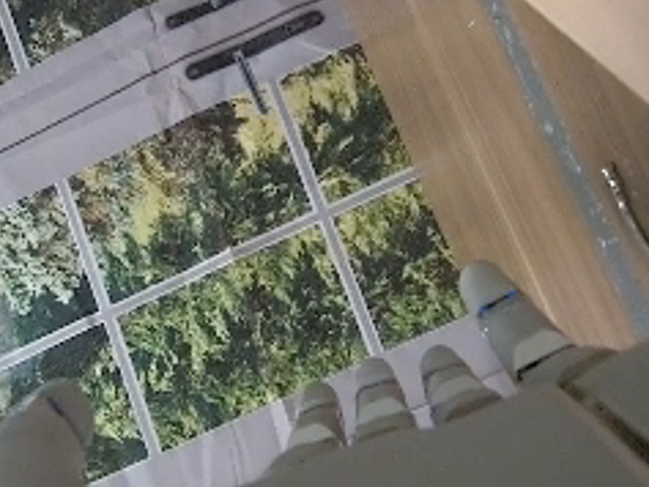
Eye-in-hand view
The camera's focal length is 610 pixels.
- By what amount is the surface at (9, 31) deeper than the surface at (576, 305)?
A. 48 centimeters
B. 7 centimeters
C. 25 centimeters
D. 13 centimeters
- C
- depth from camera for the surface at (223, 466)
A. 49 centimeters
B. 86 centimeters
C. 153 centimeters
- A
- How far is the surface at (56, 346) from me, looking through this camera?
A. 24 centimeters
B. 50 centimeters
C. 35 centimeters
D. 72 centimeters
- B
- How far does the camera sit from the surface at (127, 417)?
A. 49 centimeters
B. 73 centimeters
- A
